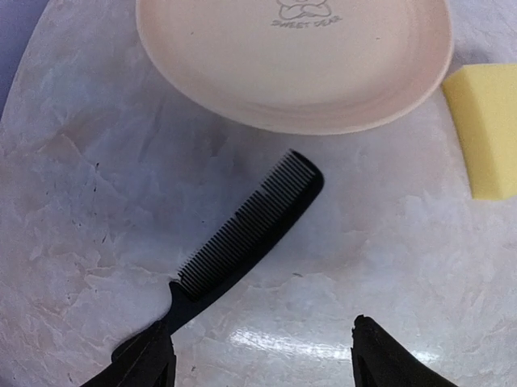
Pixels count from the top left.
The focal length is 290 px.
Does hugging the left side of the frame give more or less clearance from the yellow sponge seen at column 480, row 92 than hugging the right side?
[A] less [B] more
B
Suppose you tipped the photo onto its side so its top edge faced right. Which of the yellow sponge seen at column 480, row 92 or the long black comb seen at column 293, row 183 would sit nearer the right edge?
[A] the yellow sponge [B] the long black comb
A
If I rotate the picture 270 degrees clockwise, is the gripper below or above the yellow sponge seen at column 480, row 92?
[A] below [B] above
A
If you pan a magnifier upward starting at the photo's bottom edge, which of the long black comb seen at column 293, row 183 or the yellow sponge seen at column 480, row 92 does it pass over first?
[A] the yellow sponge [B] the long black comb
B
